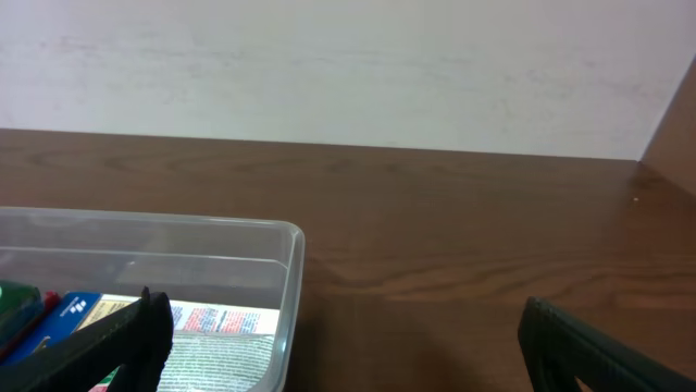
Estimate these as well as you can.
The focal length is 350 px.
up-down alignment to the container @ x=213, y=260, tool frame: 96 mm down.
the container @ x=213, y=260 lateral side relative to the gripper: Left.
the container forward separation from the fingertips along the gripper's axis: 164 mm.
